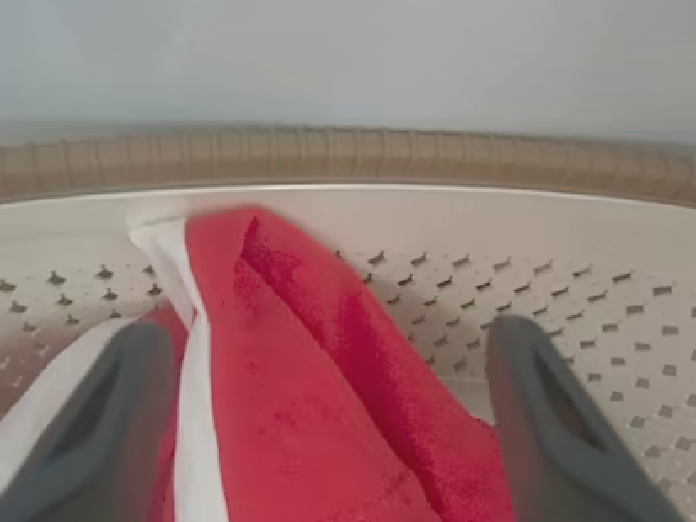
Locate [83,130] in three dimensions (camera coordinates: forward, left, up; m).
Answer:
(0.163, 0.053, 0.026)

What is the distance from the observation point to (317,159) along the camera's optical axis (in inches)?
6.70

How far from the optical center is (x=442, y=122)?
0.546 ft

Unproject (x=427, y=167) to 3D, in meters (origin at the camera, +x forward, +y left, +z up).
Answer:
(0.176, -0.017, 0.020)

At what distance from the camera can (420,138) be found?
17.4 cm

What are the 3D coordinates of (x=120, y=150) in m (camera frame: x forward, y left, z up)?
(0.165, 0.046, 0.022)

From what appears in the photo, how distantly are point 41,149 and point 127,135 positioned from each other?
1.8 centimetres

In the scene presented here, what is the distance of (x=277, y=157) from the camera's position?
0.169 metres

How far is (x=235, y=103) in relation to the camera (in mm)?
156

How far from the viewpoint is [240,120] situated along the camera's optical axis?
0.162 metres

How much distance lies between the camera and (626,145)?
181mm

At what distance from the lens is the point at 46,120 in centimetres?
15.8

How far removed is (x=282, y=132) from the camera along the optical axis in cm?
16.6
